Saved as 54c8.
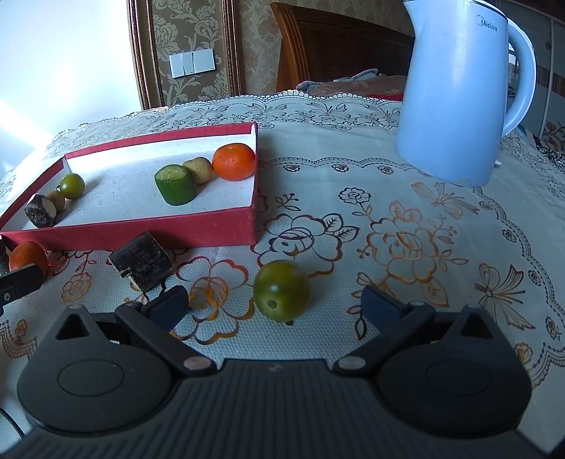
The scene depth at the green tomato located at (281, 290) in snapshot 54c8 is 12.9cm.
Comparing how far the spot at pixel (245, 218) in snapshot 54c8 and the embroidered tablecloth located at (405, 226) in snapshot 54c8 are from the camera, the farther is the embroidered tablecloth located at (405, 226) in snapshot 54c8.
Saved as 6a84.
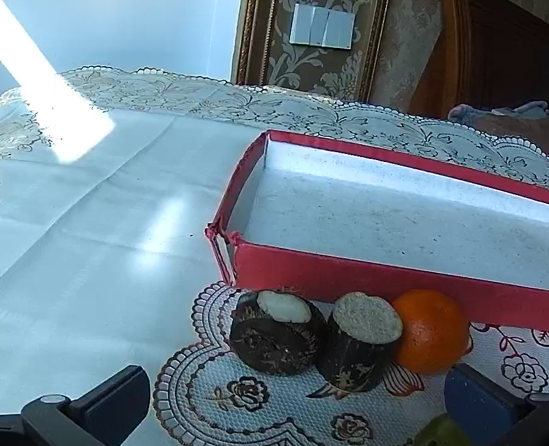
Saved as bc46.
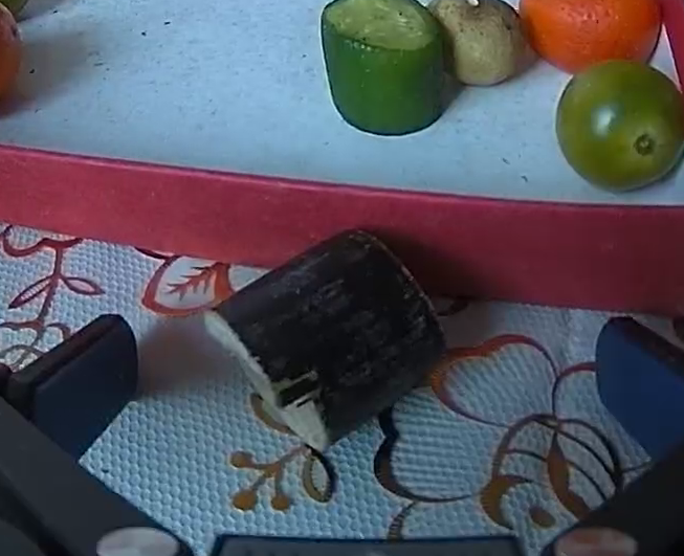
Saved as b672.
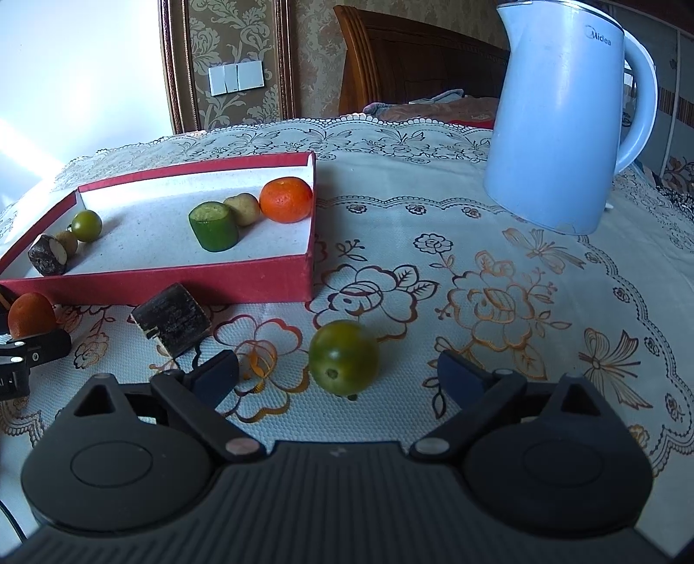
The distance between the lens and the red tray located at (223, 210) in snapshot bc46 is 16.2cm.
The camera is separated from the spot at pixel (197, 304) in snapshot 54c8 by 15.4cm.
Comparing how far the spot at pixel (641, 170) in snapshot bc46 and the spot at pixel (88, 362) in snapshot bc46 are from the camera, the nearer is the spot at pixel (88, 362) in snapshot bc46.
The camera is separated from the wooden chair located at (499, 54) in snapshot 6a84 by 129.5cm.
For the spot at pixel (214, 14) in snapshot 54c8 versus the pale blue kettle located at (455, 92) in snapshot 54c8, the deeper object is the spot at pixel (214, 14) in snapshot 54c8.
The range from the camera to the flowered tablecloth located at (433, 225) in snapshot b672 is 25.6cm.
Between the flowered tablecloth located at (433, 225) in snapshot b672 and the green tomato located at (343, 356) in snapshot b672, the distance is 16.5cm.
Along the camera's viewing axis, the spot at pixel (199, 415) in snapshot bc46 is 15.6cm out.
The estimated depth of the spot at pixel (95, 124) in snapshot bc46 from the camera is 21.8cm.
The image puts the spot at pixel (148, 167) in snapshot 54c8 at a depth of 30.4cm.
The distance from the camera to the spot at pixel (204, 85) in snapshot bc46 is 22.8cm.
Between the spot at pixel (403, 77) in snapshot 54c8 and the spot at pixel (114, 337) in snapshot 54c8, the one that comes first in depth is the spot at pixel (114, 337) in snapshot 54c8.
